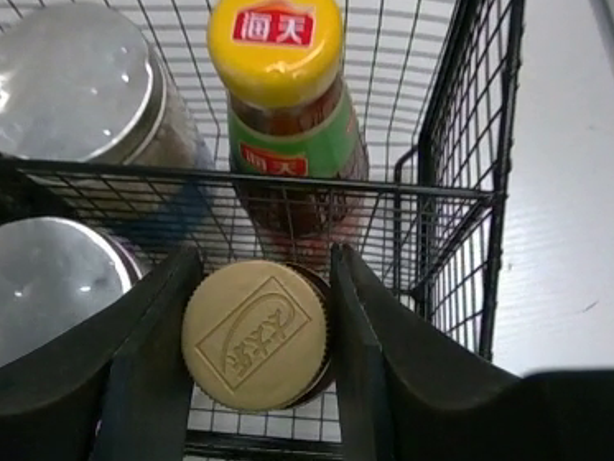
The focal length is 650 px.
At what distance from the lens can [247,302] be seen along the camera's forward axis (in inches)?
4.83

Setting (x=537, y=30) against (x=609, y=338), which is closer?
(x=609, y=338)

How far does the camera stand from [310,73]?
149mm

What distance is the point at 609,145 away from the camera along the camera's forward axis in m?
0.385

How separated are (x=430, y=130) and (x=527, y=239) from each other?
0.082 metres

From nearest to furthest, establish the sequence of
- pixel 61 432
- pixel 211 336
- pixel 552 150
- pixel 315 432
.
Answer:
1. pixel 61 432
2. pixel 211 336
3. pixel 315 432
4. pixel 552 150

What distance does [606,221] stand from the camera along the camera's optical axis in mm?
372

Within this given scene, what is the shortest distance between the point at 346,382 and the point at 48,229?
0.350 feet

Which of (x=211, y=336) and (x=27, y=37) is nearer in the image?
(x=211, y=336)

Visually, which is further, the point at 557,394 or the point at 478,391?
the point at 478,391

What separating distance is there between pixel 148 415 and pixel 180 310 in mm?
26

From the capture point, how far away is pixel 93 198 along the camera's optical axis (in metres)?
0.211

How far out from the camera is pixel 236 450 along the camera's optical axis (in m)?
0.328

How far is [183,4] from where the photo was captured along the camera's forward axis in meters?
0.415

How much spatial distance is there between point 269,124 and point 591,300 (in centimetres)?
25.9

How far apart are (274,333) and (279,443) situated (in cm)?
22.9

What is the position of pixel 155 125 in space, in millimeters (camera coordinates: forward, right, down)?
(199, -47, -33)

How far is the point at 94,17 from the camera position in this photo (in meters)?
0.198

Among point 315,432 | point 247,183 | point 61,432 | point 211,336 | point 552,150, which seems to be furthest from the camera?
point 552,150

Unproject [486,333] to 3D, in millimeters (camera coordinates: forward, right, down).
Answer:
(182, 49, 28)

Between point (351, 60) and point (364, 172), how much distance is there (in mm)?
188

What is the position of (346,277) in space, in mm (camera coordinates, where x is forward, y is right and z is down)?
(121, 7, 8)

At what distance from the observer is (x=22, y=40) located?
0.196 m
